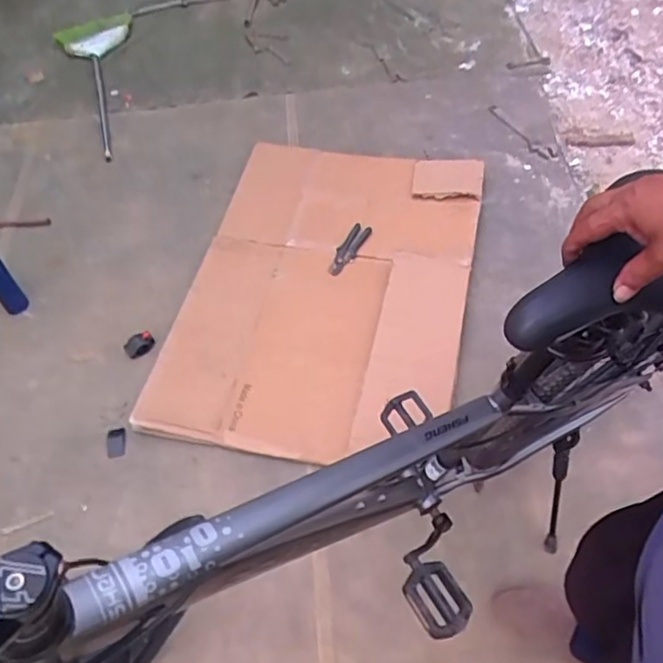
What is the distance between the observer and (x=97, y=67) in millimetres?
2168

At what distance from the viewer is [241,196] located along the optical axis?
5.626ft

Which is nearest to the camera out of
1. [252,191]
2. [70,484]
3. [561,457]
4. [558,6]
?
[561,457]

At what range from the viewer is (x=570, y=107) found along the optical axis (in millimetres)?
1837

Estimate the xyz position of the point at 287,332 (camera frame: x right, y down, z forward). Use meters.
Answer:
(-0.105, 0.002, 1.489)

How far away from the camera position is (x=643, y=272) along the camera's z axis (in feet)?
1.679

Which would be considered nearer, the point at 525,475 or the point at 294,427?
the point at 525,475

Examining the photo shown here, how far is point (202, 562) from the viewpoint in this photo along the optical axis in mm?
493

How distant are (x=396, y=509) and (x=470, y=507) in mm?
359

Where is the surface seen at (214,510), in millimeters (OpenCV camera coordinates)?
(-237, 363, 1261)

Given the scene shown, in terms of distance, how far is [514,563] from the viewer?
46.57 inches

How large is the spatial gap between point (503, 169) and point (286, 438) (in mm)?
963

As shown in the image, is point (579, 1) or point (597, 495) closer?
point (597, 495)

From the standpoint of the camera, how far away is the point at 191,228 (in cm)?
174.9

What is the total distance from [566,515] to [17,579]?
1.095 m

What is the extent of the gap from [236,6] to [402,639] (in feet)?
6.943

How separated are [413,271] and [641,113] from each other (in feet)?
3.145

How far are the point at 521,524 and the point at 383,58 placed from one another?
1.531m

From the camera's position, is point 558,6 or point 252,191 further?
point 558,6

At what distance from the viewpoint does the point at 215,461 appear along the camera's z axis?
1331 millimetres

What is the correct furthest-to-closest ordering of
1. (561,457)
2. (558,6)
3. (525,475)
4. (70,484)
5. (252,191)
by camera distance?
(558,6), (252,191), (70,484), (525,475), (561,457)

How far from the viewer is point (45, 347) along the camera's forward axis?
1.533 metres

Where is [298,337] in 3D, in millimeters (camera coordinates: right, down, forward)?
(-79, 14, 1485)
